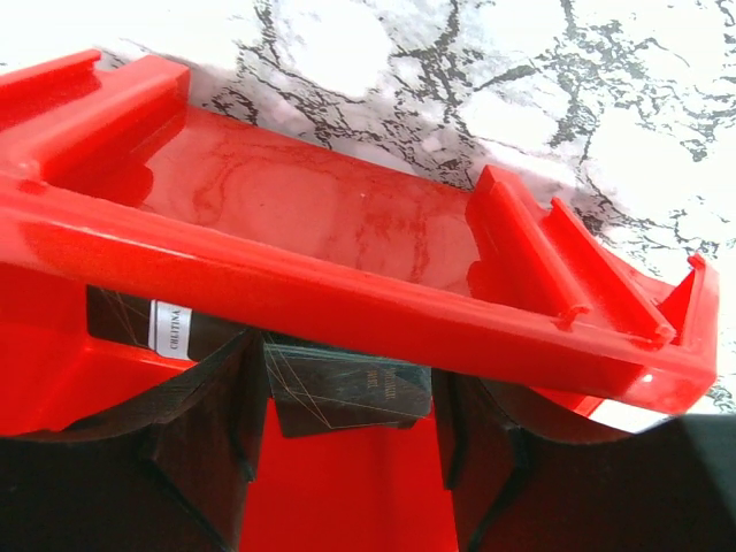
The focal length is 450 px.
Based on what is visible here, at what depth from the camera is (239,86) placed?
0.117m

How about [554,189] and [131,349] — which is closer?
[554,189]

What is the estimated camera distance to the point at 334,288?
6.1 centimetres

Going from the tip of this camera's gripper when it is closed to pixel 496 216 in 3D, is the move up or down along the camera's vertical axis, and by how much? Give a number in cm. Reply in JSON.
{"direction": "up", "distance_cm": 3.5}

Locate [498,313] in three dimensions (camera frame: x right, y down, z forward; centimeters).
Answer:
(1.9, 0.5, 6.7)

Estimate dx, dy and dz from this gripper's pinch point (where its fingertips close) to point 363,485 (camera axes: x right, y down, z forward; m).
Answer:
(0.004, 0.050, 0.003)

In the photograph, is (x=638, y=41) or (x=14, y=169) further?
(x=638, y=41)

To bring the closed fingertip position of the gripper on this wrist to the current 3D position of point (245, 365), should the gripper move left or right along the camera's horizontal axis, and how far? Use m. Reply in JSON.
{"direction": "left", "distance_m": 0.023}

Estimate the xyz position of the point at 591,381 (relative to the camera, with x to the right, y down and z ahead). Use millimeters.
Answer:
(35, 16, 72)

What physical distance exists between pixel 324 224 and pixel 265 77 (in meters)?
0.047

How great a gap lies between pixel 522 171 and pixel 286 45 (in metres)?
0.073

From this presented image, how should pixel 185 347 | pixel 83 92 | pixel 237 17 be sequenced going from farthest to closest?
pixel 185 347
pixel 237 17
pixel 83 92

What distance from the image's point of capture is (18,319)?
12.9cm

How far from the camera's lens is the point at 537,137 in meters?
0.125

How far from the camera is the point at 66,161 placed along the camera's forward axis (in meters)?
0.069

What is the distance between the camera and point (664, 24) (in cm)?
10.9

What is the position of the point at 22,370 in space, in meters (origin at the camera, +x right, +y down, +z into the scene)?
(-0.106, 0.027, 0.135)

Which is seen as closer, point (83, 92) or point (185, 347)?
point (83, 92)

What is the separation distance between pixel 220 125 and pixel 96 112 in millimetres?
38

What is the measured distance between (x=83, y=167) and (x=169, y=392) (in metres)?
0.044

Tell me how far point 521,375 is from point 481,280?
0.032 metres

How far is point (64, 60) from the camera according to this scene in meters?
0.092

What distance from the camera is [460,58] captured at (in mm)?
113

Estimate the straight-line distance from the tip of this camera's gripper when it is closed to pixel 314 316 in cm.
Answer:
8.6

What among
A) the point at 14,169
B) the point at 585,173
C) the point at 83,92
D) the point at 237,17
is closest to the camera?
the point at 14,169

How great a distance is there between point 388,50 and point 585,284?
0.074m

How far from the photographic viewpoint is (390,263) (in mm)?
96
